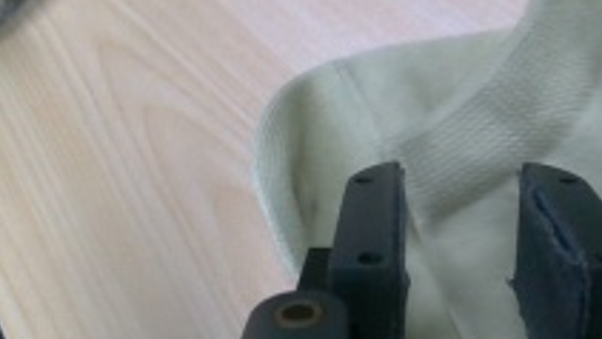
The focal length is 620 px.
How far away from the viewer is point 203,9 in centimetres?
20.1

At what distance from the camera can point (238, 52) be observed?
18.5cm

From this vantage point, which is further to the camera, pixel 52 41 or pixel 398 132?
pixel 52 41

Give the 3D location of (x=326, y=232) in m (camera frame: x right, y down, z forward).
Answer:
(0.006, 0.013, 0.131)

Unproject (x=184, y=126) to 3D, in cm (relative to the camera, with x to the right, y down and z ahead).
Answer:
(-3.2, -1.2, 18.4)

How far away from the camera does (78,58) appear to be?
0.223 metres

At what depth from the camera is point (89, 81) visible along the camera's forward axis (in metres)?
0.214

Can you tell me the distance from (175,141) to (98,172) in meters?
0.028

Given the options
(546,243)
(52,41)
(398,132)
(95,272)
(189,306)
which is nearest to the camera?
(546,243)

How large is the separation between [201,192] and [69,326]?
0.050 m

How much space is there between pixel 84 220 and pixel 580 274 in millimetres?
154

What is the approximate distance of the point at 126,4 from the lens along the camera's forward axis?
22.2 centimetres

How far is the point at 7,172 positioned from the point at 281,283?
117 millimetres

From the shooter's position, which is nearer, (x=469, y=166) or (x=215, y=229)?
(x=469, y=166)

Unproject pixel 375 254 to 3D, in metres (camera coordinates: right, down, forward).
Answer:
(0.009, 0.010, 0.075)

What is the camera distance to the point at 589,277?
2.54 inches

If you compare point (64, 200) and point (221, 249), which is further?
point (64, 200)

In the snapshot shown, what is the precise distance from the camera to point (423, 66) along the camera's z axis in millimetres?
138

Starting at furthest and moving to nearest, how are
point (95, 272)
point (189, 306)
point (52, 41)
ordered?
point (52, 41)
point (95, 272)
point (189, 306)

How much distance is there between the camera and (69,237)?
189 millimetres

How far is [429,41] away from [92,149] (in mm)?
110

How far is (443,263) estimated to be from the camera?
10.8 centimetres

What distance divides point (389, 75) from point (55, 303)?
112mm
